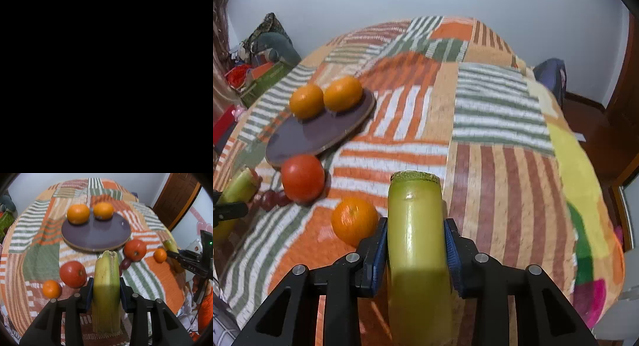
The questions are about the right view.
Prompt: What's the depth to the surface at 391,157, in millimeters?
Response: Approximately 178 millimeters.

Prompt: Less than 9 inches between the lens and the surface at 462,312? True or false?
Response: true

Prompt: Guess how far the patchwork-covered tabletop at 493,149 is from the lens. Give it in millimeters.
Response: The depth is 174 millimeters.

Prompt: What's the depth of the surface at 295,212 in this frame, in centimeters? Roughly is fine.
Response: It's roughly 14 centimeters from the lens.

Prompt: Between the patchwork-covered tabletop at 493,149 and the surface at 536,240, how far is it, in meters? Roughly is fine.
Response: My estimate is 0.10 meters.

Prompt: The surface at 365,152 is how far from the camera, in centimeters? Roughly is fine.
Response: Approximately 18 centimeters.

